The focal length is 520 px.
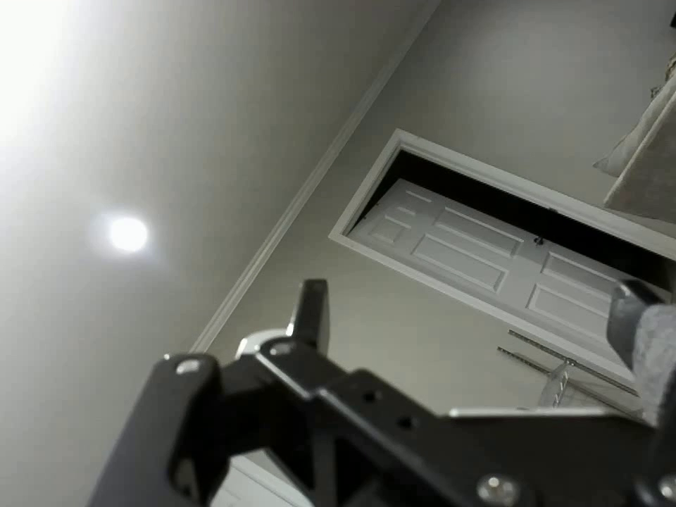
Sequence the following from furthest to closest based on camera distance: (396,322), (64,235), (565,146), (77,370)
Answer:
(565,146) > (396,322) > (77,370) > (64,235)

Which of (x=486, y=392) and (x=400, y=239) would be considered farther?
(x=400, y=239)

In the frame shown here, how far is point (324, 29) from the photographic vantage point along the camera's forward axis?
9.618 ft

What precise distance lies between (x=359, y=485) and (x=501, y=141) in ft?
11.556

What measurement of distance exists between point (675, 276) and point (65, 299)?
3.336m

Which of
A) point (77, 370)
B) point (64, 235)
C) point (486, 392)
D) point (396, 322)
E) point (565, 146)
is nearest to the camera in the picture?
point (64, 235)

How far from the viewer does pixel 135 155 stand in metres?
2.143

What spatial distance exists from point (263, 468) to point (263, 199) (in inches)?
58.30

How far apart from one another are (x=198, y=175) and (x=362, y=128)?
1.492m

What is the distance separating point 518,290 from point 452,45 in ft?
6.470

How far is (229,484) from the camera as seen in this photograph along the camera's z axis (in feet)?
8.828

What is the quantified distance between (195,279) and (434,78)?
223.5 cm

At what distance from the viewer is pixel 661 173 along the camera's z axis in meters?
1.690

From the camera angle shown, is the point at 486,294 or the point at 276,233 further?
the point at 276,233

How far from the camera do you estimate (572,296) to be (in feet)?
10.070

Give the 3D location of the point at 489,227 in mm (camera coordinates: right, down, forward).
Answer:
(1034, -180, 3452)

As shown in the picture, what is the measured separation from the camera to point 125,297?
2.415 metres

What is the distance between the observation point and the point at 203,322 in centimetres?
303.1

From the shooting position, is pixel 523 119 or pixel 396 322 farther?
pixel 523 119

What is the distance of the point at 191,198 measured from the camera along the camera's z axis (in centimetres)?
254.3

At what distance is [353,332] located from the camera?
2906 millimetres

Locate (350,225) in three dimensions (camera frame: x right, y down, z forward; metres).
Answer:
(0.082, -0.178, 3.312)

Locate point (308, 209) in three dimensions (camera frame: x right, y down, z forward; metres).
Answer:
(-0.188, -0.289, 3.411)
